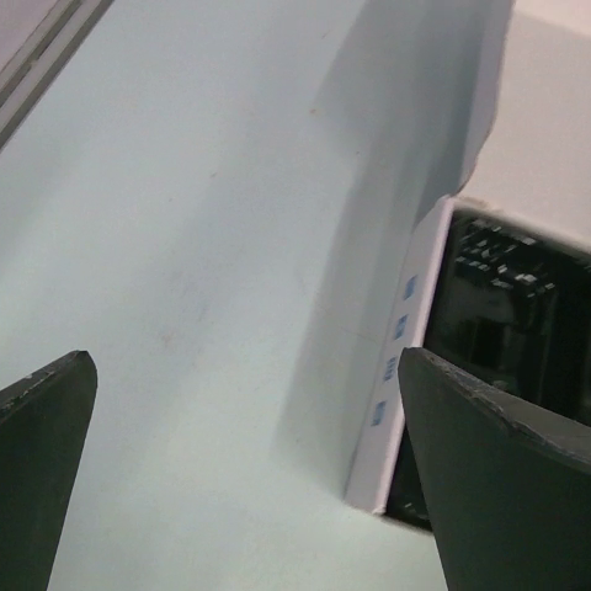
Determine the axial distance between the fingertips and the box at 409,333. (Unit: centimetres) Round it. Roughly 11 centimetres ahead of the tips.
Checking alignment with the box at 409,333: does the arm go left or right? right
